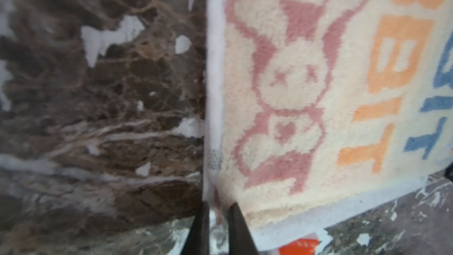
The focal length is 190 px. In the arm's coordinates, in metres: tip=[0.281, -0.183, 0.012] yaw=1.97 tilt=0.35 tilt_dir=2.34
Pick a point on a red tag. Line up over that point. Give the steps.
Red tag: pixel (295, 253)
Going straight down, the gripper lands at: (213, 210)
Error right in the picture ≈ 0.064 m
Error up in the picture ≈ -0.063 m
Picture right, in the arm's axes = (cos(yaw), sin(yaw)) = (cos(1.97), sin(1.97)) = (-0.389, 0.921)
Picture up, in the arm's axes = (-sin(yaw), cos(yaw)) = (-0.921, -0.389)
Move = error right × picture right + error up × picture up = 0.064 × (-0.389, 0.921) + (-0.063) × (-0.921, -0.389) = (0.033, 0.083) m
Goal = tip + move = (0.281, -0.183) + (0.033, 0.083) = (0.314, -0.100) m
Distance to move = √(0.033² + 0.083²) = 0.089 m
Lined up before moving (within 0.02 m)? 0.089 ≥ 0.02, so no
